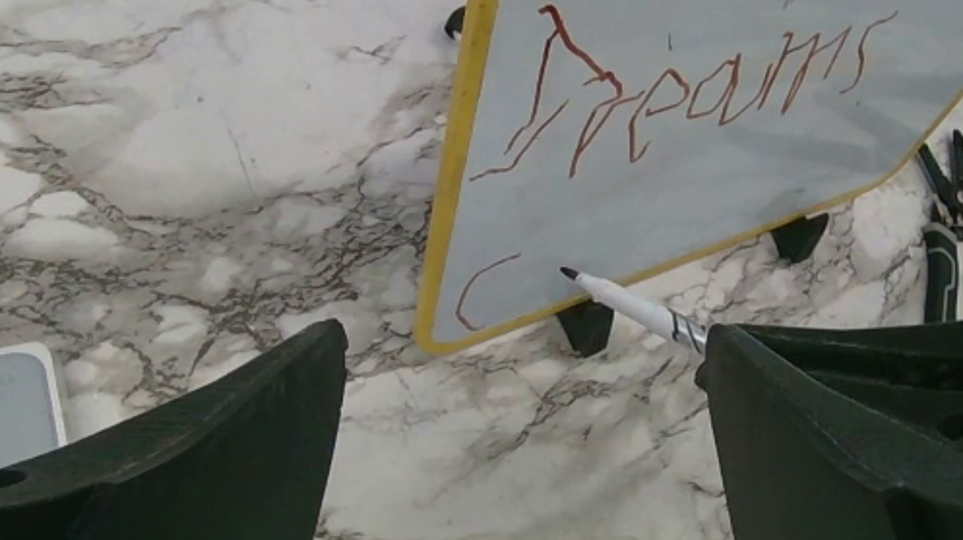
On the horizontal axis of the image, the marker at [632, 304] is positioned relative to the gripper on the right.
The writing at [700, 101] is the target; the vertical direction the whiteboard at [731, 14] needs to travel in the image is down.
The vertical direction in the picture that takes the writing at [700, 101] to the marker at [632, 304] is down.
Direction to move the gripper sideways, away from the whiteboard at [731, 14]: left.
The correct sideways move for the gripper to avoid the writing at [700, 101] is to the left.
